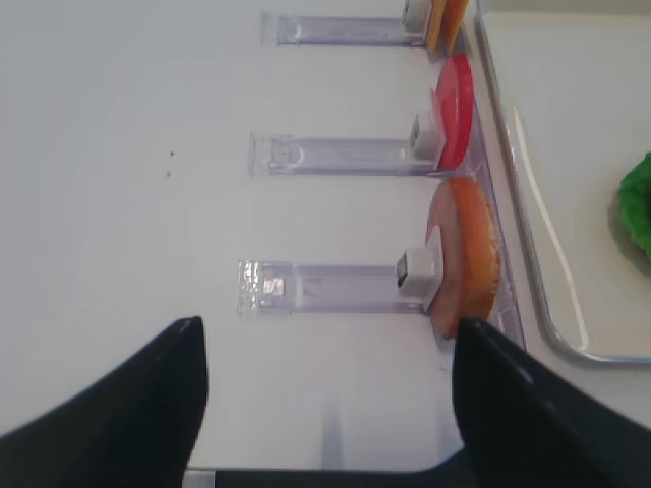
In the actual world, the surface at (593,90) is how far from the surface at (78,103)? Answer in mm. Tell me briefly.
=> They're about 437 millimetres apart.
Of the two, the surface at (173,385) and the surface at (434,448), which is closest to the camera? Tell me briefly.
=> Should be the surface at (173,385).
The surface at (593,90) vs the surface at (106,337): how much deeper into the scene is the first? Answer in mm. Tell me briefly.
=> About 119 millimetres further away.
How much more distant than the surface at (39,174) is the surface at (501,79)? Answer in mm. Tell me briefly.
=> Depth difference is 65 millimetres.
From the camera, how far is the surface at (78,103)? Answer in mm. Tell me briefly.
=> The camera is 416 millimetres from the surface at (78,103).
Distance from the surface at (106,337) to the surface at (173,385)? Answer in mm. Tell me briefly.
=> 246 millimetres or so.
